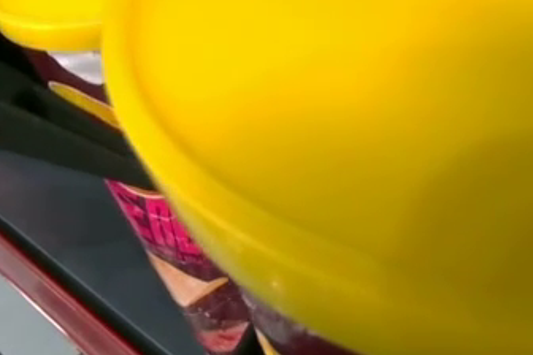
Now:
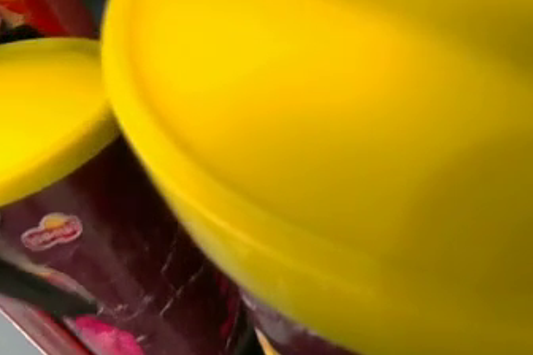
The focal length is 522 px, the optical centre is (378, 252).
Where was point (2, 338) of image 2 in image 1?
[7, 331]
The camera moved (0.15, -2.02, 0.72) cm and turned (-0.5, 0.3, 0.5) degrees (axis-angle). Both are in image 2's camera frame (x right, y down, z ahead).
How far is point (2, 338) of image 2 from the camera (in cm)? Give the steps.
In image 1: (7, 331)
Lens distortion: small
Without the rotation = (7, 331) rotated by (0.5, -0.3, -0.5) degrees = (4, 330)
Disparity in y = 330 - 338 = -8 px, too small to triangulate
Estimated depth ≈ 137.2 cm
